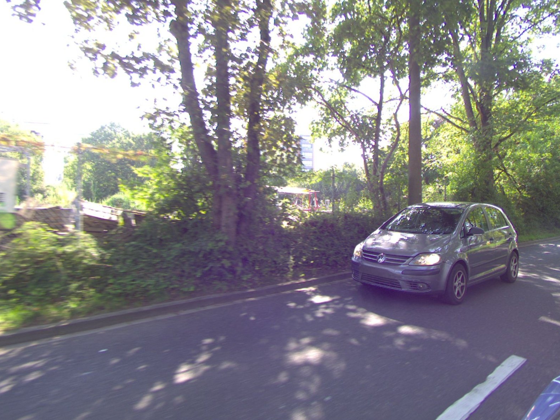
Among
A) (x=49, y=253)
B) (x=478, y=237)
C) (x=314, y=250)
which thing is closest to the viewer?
(x=49, y=253)

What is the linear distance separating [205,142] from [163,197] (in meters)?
1.44

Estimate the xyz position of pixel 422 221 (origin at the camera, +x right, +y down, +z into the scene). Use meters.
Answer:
(3.04, 0.24, 7.52)

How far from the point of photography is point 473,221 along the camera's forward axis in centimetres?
673

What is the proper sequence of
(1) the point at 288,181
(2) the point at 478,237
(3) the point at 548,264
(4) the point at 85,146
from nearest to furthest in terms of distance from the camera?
(4) the point at 85,146 → (2) the point at 478,237 → (1) the point at 288,181 → (3) the point at 548,264

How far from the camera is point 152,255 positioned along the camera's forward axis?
226 inches

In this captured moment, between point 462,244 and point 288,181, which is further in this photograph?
point 288,181

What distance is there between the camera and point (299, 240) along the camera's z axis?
7.58 m

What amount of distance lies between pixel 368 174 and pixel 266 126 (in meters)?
5.41

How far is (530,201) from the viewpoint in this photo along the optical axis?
17950 mm

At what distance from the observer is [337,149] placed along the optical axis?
1356 cm

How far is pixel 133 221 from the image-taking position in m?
6.43

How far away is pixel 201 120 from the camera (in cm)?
609

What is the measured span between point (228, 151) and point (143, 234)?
1.99 metres

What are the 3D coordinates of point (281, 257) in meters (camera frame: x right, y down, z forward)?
(0.02, 0.90, 6.83)

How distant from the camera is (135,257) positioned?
568cm

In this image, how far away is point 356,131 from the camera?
10991 millimetres

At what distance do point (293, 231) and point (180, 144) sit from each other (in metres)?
3.00

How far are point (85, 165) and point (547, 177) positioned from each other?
69.3 ft

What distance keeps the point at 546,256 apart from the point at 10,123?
57870mm

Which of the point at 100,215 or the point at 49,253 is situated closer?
the point at 49,253

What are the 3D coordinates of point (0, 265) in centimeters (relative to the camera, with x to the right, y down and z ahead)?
(-363, 69, 459)

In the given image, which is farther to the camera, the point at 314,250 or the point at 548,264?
the point at 548,264
